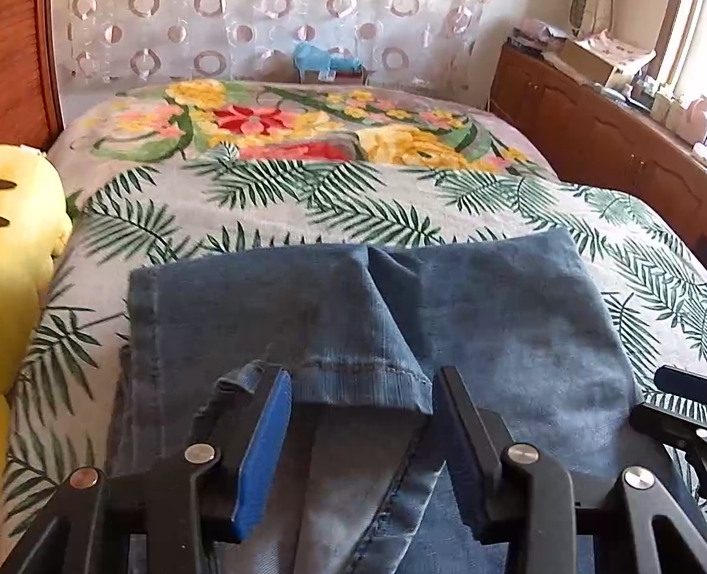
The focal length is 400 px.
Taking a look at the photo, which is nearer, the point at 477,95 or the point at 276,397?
the point at 276,397

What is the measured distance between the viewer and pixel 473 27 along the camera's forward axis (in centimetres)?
167.8

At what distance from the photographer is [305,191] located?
0.32m

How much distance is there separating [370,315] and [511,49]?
2.21 meters

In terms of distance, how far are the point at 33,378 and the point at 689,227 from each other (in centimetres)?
160.1

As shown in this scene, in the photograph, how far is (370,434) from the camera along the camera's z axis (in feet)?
0.43

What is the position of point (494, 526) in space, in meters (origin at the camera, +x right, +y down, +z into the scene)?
(0.026, 0.045, 0.063)

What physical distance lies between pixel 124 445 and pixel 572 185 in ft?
1.67

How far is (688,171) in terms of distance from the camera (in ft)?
3.25

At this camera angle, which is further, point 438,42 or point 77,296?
point 438,42

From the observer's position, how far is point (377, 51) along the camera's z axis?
1.73 m

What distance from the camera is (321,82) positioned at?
160.7 cm

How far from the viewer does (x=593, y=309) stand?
0.18 metres

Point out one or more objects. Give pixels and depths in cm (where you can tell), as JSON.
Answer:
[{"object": "low wooden cabinet", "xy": [664, 169], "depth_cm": 108.4}, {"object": "palm-print bedspread", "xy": [267, 208], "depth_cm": 29.7}, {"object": "small blue toy", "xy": [322, 61], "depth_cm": 165.3}, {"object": "leg hem", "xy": [364, 387]}]

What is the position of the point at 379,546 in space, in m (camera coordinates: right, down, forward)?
(0.008, 0.084, 0.110)

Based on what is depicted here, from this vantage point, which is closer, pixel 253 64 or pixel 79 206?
pixel 79 206

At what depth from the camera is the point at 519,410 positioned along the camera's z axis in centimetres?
15.2

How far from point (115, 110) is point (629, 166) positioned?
1.74 metres
